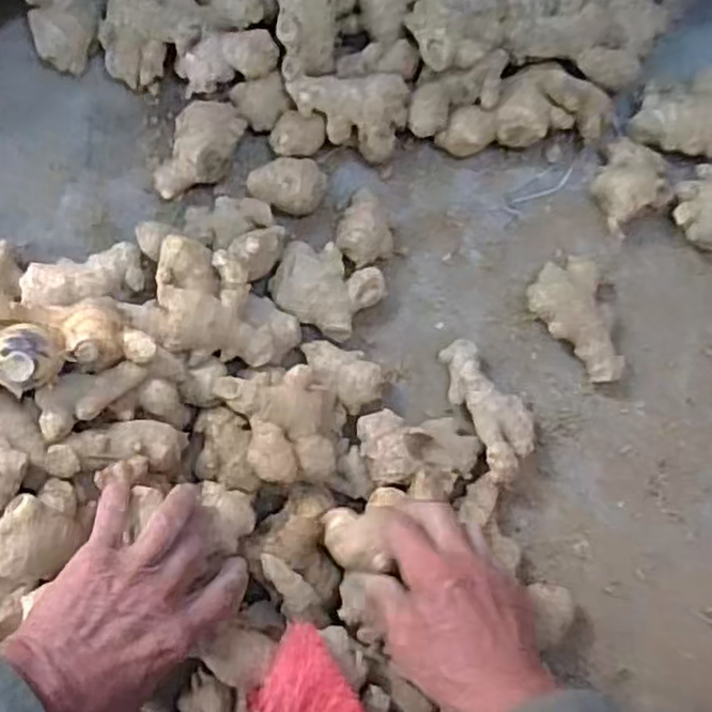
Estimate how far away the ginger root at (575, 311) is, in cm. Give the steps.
Endpoints: (554, 261), (592, 383)
Actual size ≈ 10.4 cm
Size in the image = sqrt((592 - 554)^2 + (383 - 261)^2) = 128 px
Focal length ≈ 750 px
Distance = focal length * actual size / size in the image = 750 * 10.4 / 128 = 60.9 cm
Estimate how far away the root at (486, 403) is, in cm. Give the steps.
Endpoints: (444, 348), (514, 477)
Actual size ≈ 11.8 cm
Size in the image = sqrt((514 - 444)^2 + (477 - 348)^2) = 147 px
Distance = focal length * actual size / size in the image = 750 * 11.8 / 147 = 60.2 cm
